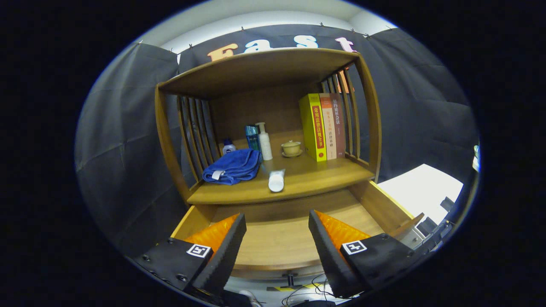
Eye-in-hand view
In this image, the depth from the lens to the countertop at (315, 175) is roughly 15 inches.
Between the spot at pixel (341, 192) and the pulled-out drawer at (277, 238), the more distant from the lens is the spot at pixel (341, 192).
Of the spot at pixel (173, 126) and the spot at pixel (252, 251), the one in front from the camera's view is the spot at pixel (252, 251).
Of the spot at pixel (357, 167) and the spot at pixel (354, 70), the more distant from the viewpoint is the spot at pixel (354, 70).
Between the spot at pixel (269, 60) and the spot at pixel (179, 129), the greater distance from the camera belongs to the spot at pixel (179, 129).
